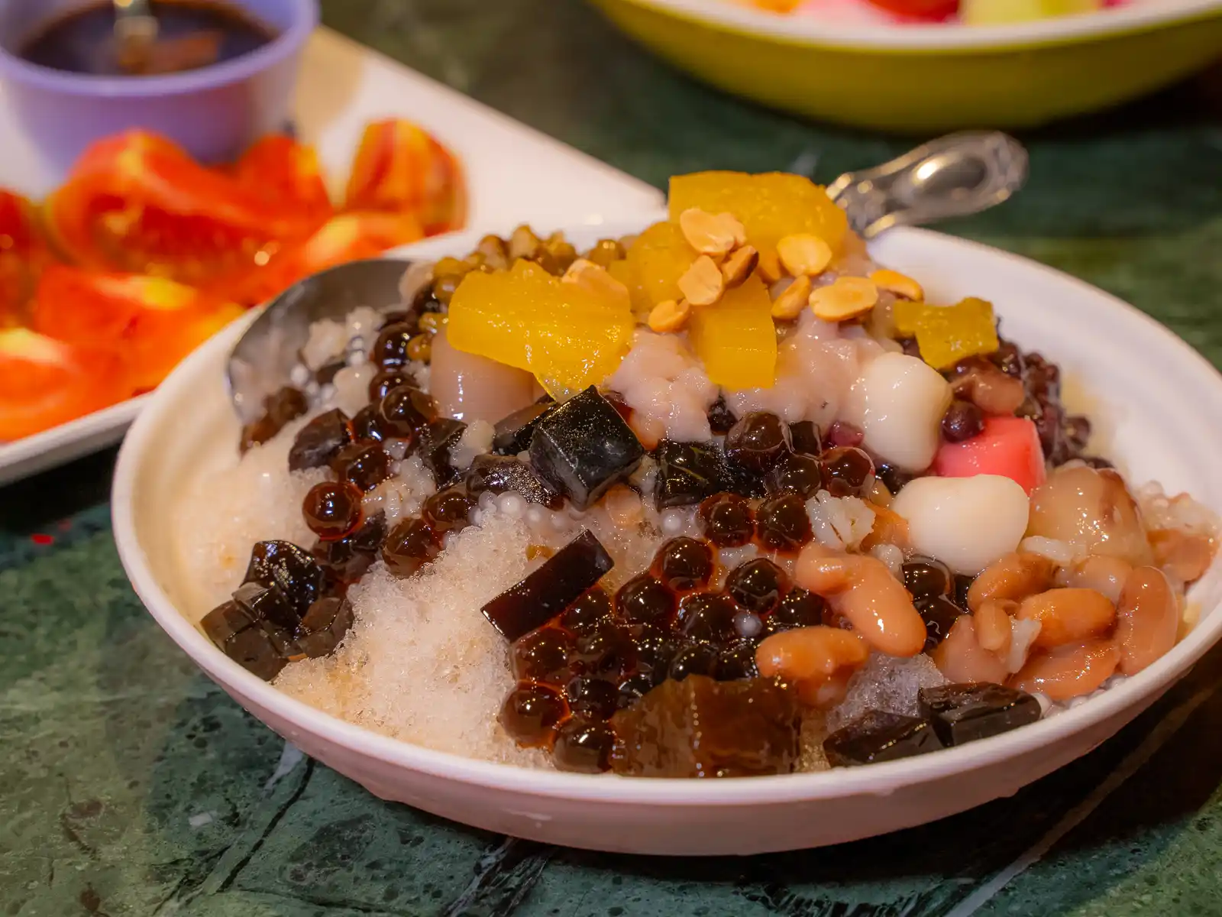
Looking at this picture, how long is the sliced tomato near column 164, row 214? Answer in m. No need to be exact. About 0.06 m
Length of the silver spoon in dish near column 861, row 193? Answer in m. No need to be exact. About 0.18 m
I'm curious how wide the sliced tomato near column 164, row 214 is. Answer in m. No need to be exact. About 0.03 m
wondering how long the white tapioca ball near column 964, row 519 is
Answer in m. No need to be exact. About 0.02 m
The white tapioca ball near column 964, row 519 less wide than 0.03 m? Yes
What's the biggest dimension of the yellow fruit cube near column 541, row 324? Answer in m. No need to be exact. About 0.03 m
